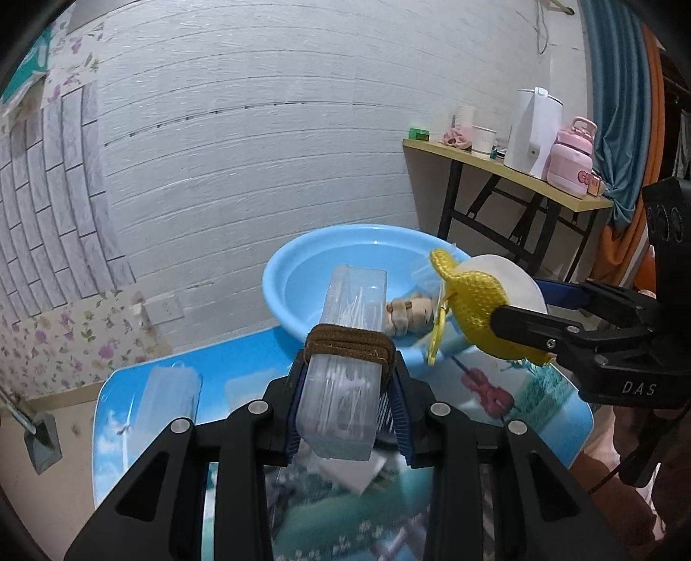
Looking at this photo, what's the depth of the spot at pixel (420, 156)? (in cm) Maybe 82 cm.
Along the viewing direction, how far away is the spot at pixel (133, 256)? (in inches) Around 21 in.
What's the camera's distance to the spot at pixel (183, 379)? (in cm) Looks like 23 cm.
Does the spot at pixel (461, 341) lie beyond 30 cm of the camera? no
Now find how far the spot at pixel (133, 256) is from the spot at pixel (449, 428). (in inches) 31 in or so.
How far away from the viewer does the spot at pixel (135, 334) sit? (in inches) I'd say 26 in.
